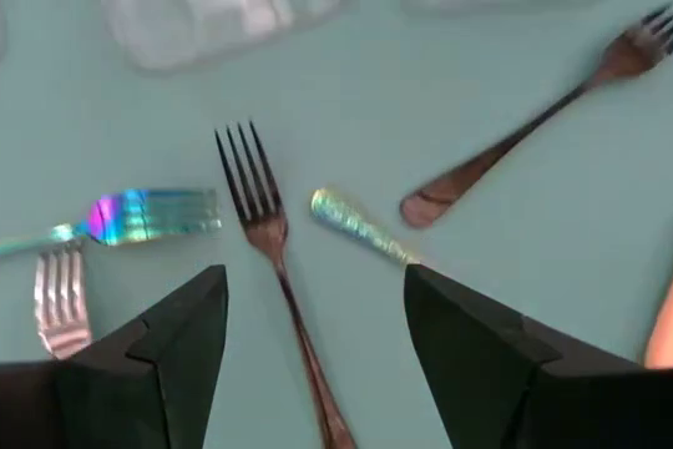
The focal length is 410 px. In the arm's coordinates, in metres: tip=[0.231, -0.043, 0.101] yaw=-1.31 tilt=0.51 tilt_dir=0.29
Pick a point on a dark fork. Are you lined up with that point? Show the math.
Dark fork: pixel (279, 250)
Where the gripper would land: (303, 289)
Gap right in the picture: about -0.012 m
Gap up in the picture: about 0.020 m
Picture right, in the arm's axes = (cos(yaw), sin(yaw)) = (cos(-1.31), sin(-1.31)) = (0.258, -0.966)
Picture up, in the arm's axes = (-sin(yaw), cos(yaw)) = (0.966, 0.258)
Move = gap right * picture right + gap up * picture up = -0.012 * (0.258, -0.966) + 0.020 * (0.966, 0.258) = (0.016, 0.017) m
Goal = tip + move = (0.231, -0.043) + (0.016, 0.017) = (0.247, -0.026) m
Distance to move = sqrt(0.016^2 + 0.017^2) = 0.023 m
Lined up (within 0.02 m)? 0.023 >= 0.02, so no
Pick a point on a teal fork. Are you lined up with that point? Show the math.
Teal fork: pixel (56, 237)
Where the gripper would land: (303, 289)
Gap right in the picture: about -0.128 m
Gap up in the picture: about 0.025 m
Picture right, in the arm's axes = (cos(yaw), sin(yaw)) = (cos(-1.31), sin(-1.31)) = (0.258, -0.966)
Picture up, in the arm's axes = (-sin(yaw), cos(yaw)) = (0.966, 0.258)
Move = gap right * picture right + gap up * picture up = -0.128 * (0.258, -0.966) + 0.025 * (0.966, 0.258) = (-0.009, 0.130) m
Goal = tip + move = (0.231, -0.043) + (-0.009, 0.130) = (0.222, 0.087) m
Distance to move = sqrt((-0.009)^2 + 0.130^2) = 0.130 m
Lined up (within 0.02 m)? 0.130 >= 0.02, so no
